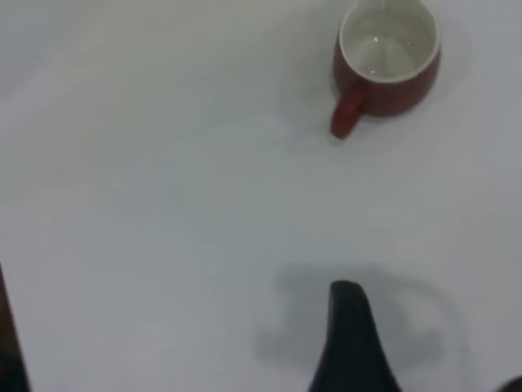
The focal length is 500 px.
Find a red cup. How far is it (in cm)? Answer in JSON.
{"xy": [387, 57], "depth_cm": 47.4}
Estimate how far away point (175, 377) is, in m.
0.488
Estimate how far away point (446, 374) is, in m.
0.445
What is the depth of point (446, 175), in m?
0.468
